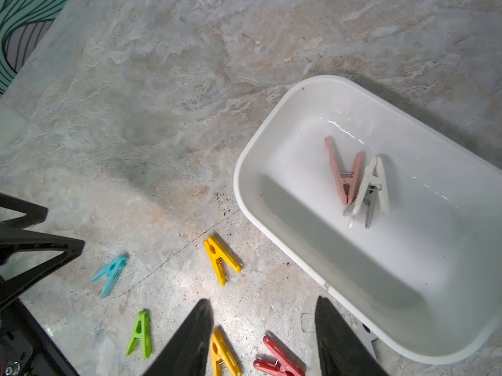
Q1. If paint floods the photo upward from the bottom, does the orange-yellow clothespin near (218, 255) stay clear of it longer than the lime-green clothespin near (142, 326)? Format: JSON
A1. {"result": "yes"}

Q2. Would shoving the lime-green clothespin near (142, 326) leftward bring it closer to the middle of the picture? Format: JSON
A2. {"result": "no"}

Q3. Which side of the photo, top or bottom, should a crop start from so that the pink clothespin near (284, 368) disappears before the white clothespin near (373, 179)? Format: JSON
A3. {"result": "bottom"}

Q4. If x-coordinates increased from the right edge toward the left edge, would the lime-green clothespin near (142, 326) have a lower x-coordinate than the pink clothespin near (284, 368)? Format: JSON
A4. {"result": "no"}

Q5. Should a stitched panorama frame go on the left or right edge to reveal more space on the orange-yellow clothespin near (218, 255)'s side of the gripper? Format: JSON
A5. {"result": "left"}

Q6. Would you need to add to the white clothespin near (373, 179)'s x-coordinate to reach the centre's x? Format: JSON
A6. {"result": "no"}

